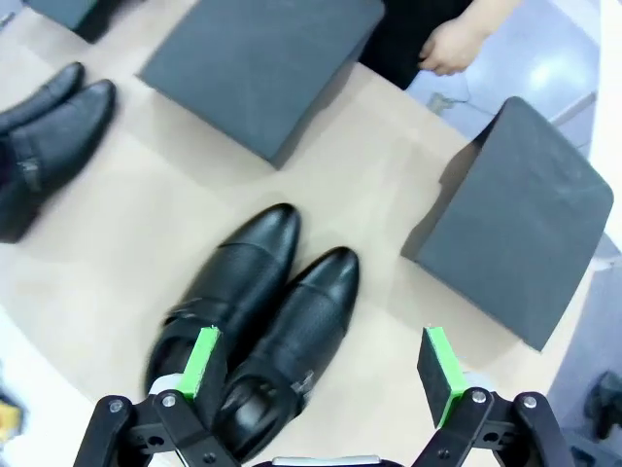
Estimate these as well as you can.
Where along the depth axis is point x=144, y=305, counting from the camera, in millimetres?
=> 376 mm
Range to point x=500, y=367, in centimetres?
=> 40.0 cm
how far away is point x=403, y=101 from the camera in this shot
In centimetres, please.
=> 46.1 cm
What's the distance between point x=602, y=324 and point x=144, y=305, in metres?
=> 2.011 m
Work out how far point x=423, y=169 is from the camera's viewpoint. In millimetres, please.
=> 442 mm
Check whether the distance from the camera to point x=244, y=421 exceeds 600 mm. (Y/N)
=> N
